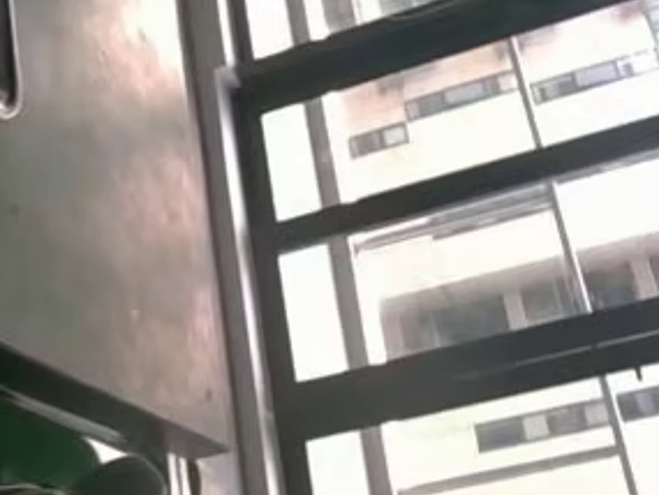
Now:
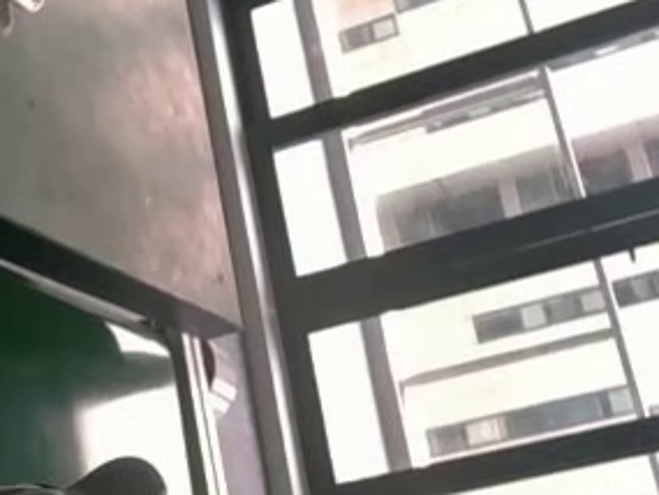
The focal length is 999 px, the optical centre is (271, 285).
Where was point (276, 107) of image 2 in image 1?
[282, 210]
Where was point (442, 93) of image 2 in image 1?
[450, 203]
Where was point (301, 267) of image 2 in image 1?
[301, 372]
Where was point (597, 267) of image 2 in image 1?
[602, 382]
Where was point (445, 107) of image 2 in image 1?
[452, 216]
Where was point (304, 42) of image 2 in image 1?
[313, 147]
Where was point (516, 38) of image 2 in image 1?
[524, 151]
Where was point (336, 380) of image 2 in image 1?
[333, 490]
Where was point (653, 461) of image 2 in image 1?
out of view
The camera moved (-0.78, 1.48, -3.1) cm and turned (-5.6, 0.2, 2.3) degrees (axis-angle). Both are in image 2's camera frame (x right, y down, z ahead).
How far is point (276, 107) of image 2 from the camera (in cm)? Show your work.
Same point in image 1: (282, 210)
Lens distortion: small
Corrected for the turn = (282, 210) rotated by (5.6, -0.2, -2.3) degrees = (274, 110)
Parallax in y = 110 - 107 = 3 px, too small to triangulate
Depth by eye ≈ 324.6 cm
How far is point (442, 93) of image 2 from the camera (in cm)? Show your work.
Same point in image 1: (450, 203)
Lens distortion: small
Corrected for the turn = (450, 203) rotated by (5.6, -0.2, -2.3) degrees = (443, 97)
Parallax in y = 97 - 93 = 4 px, too small to triangulate
Depth by eye ≈ 300.7 cm
